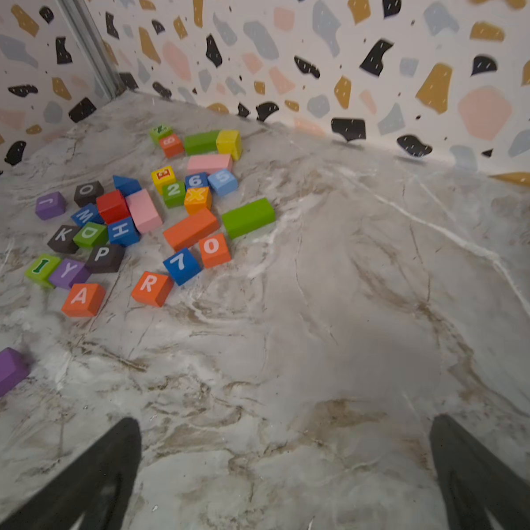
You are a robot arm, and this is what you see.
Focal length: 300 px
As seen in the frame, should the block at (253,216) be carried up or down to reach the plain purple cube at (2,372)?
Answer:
Down.
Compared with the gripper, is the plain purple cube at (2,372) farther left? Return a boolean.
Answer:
True
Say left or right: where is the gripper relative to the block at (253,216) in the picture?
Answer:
Right.
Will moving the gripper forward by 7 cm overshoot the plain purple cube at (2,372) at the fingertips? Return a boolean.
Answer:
False
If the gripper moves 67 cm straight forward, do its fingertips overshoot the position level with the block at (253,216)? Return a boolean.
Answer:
True
